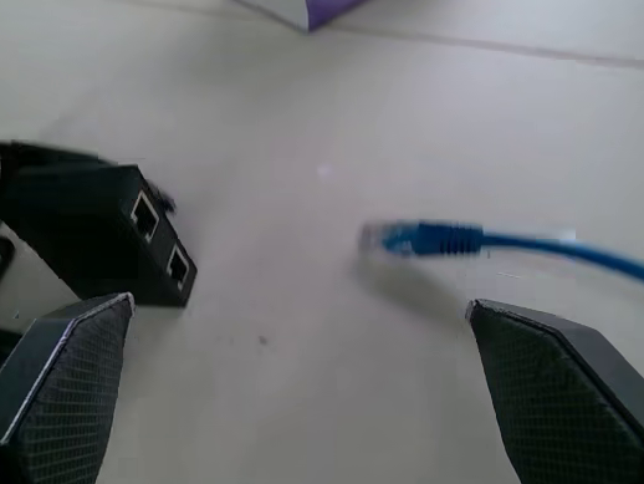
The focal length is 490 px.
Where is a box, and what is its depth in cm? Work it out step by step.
Position in the image: (102, 229)
Edges: (0, 218), (179, 239)
Size in the image = √((179 − 0)² + (239 − 218)²) = 180 px
Physical size ≈ 5.7 cm
Distance from the camera = focal length × physical size ÷ size in the image = 490 × 5.7 ÷ 180 = 15.5 cm
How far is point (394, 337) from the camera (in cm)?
15.4
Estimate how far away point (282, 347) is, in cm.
16.5
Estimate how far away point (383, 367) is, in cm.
15.0
